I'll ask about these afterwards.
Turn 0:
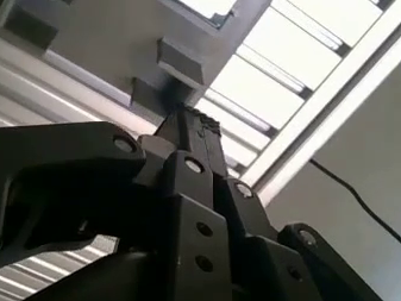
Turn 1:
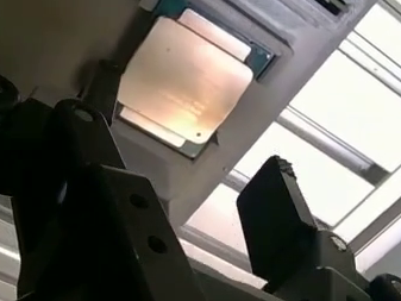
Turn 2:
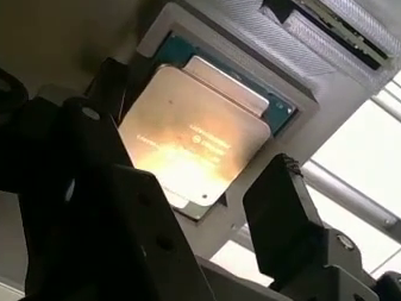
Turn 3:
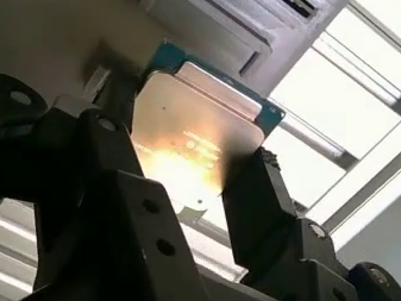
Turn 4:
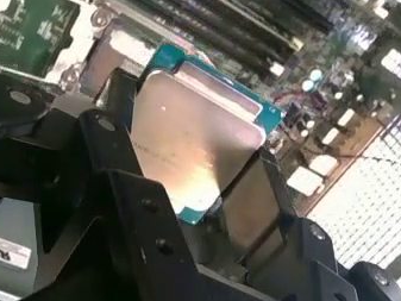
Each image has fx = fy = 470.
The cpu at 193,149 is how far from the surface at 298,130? Roughly 9.0 in
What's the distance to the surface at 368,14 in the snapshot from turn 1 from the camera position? Roughly 7.4 in
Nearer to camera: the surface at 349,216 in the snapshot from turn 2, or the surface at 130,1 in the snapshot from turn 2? The surface at 130,1 in the snapshot from turn 2
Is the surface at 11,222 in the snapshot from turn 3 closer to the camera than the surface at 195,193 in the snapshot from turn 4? No
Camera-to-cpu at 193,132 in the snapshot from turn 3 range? Roughly 5.6 in
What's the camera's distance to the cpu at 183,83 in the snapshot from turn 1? Roughly 6.8 in
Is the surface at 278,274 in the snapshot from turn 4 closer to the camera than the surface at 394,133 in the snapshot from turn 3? Yes
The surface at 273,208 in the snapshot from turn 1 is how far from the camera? Roughly 5.7 in
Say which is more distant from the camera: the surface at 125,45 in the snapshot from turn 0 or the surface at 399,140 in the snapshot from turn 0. The surface at 399,140 in the snapshot from turn 0
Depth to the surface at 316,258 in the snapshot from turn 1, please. Roughly 4.6 in
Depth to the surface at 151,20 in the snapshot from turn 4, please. Roughly 12.3 in
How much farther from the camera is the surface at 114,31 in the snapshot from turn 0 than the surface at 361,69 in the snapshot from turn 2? 7.1 in
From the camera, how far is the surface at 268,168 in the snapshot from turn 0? Roughly 15.2 in
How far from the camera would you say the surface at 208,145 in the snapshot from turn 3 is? Roughly 5.7 in
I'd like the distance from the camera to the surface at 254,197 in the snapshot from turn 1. Roughly 6.0 in
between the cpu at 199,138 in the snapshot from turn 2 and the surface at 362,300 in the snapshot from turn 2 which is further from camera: The cpu at 199,138 in the snapshot from turn 2
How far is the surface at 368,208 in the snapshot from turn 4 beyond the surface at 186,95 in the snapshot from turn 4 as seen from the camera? Roughly 6.7 in
